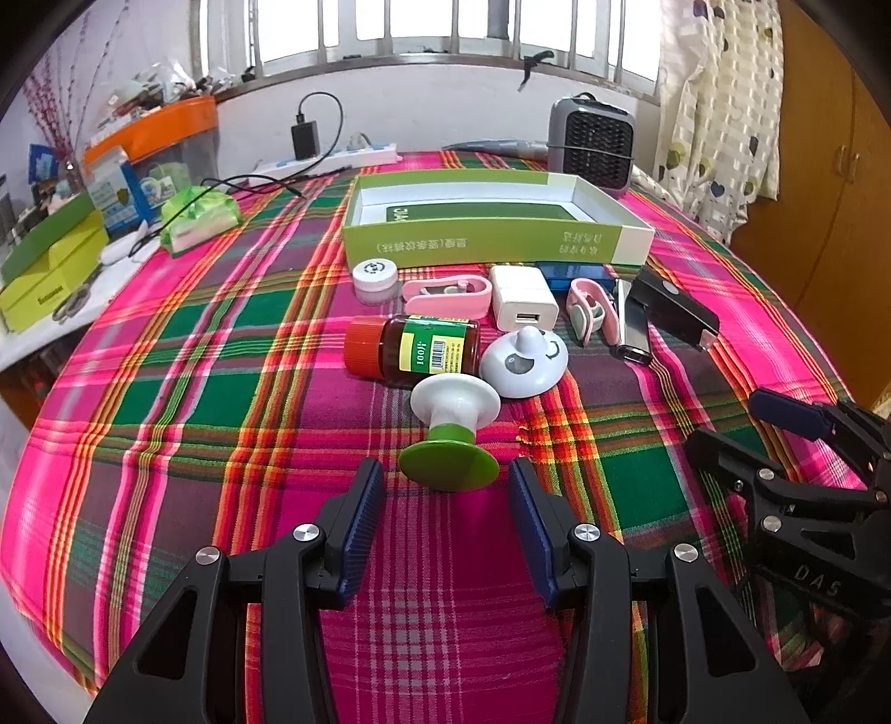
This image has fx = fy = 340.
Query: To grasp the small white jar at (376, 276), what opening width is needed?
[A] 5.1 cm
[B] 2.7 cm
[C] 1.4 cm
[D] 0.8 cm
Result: [B]
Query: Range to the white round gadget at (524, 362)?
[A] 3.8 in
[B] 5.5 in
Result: [B]
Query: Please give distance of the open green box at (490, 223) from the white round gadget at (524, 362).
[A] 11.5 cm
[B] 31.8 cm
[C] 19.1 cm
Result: [A]
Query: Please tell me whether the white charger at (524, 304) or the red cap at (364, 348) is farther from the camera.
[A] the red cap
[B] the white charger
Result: [B]
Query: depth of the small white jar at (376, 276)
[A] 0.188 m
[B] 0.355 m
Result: [A]
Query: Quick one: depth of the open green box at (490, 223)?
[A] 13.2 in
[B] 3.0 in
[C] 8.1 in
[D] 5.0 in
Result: [C]
